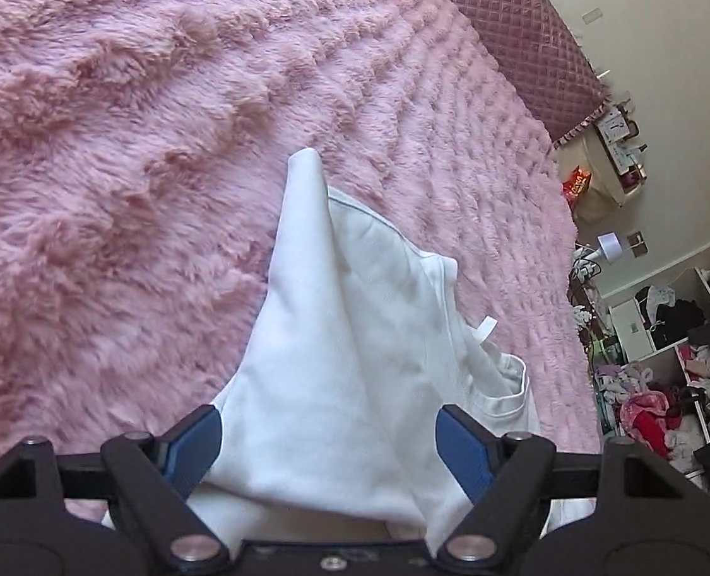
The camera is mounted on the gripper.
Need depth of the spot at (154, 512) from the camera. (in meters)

Approx. 0.06 m.

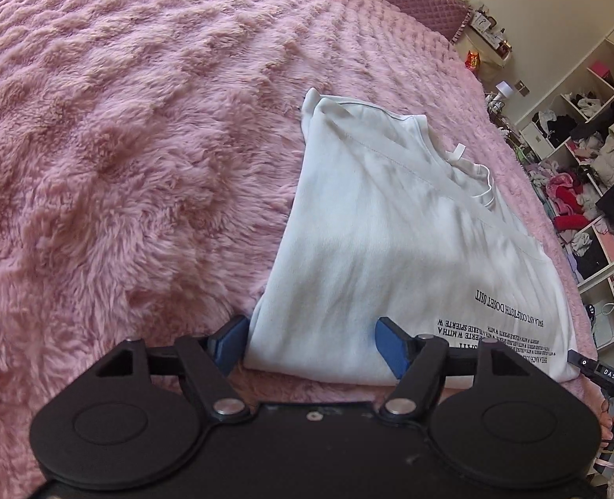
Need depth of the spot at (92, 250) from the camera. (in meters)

Approx. 0.11 m.

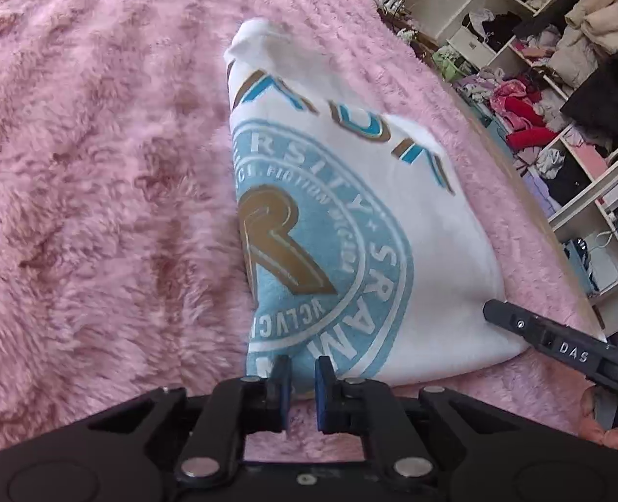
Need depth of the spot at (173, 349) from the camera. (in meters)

Approx. 0.14 m.

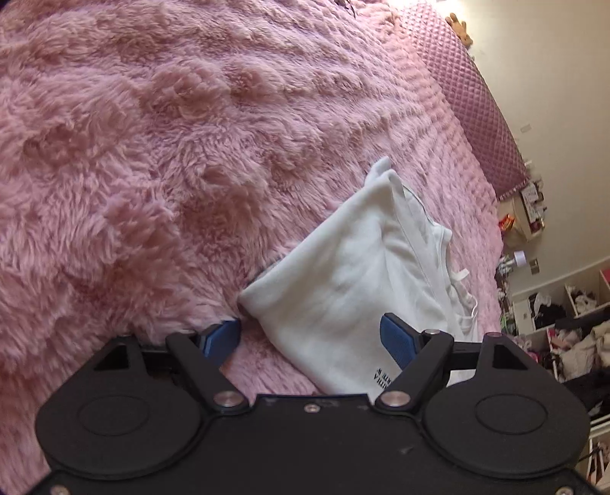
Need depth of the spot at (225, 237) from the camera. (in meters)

Approx. 0.13 m.

